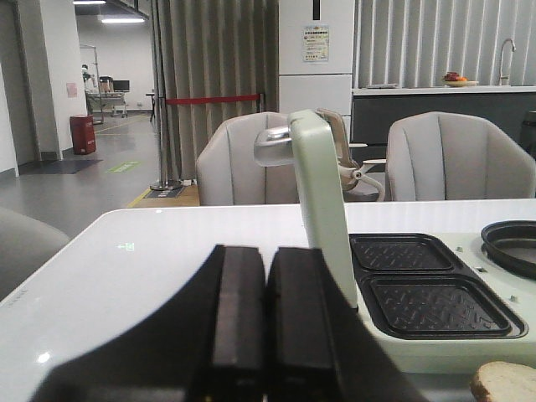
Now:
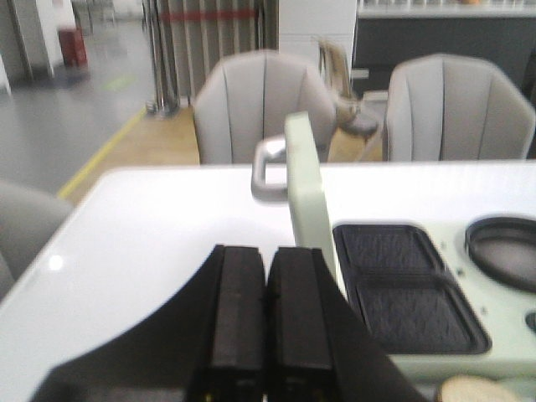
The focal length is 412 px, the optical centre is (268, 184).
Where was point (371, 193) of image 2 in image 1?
[378, 224]
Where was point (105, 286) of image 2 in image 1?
[94, 302]
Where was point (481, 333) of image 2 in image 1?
[515, 319]
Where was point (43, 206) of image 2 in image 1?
[37, 234]
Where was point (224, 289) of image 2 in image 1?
on the gripper
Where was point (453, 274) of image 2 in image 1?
[473, 271]
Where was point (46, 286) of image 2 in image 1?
[31, 303]
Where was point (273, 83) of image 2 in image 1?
hidden
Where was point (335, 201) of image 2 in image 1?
hidden
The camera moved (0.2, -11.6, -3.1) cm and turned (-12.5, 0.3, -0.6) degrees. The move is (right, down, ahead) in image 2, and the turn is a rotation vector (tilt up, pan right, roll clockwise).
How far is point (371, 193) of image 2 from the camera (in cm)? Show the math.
Same point in image 1: (378, 224)
Lens distortion: small
With the camera's turn undone = (378, 224) rotated by (12.5, -0.3, 0.6) degrees = (376, 135)
Shift in y = 135 - 193 = -58 px
Pixels from centre = 135 - 184 = -49 px
Depth = (focal length * move down - pixels from centre * move ahead) / shift = (412 * (-11.6) - (-49) * (-3.1)) / (-58) = (-4779.2 - 151.9) / (-58) = -4931.1 / (-58) = 85.0 cm
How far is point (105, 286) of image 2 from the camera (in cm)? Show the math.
Same point in image 1: (94, 302)
Lens distortion: small
With the camera's turn undone = (94, 302) rotated by (12.5, -0.3, 0.6) degrees = (97, 207)
Shift in y = 207 - 286 = -79 px
Pixels from centre = 207 - 184 = 23 px
Depth = (focal length * move down - pixels from centre * move ahead) / shift = (412 * (-11.6) - 23 * (-3.1)) / (-79) = (-4779.2 - (-71.3)) / (-79) = -4707.9 / (-79) = 59.6 cm
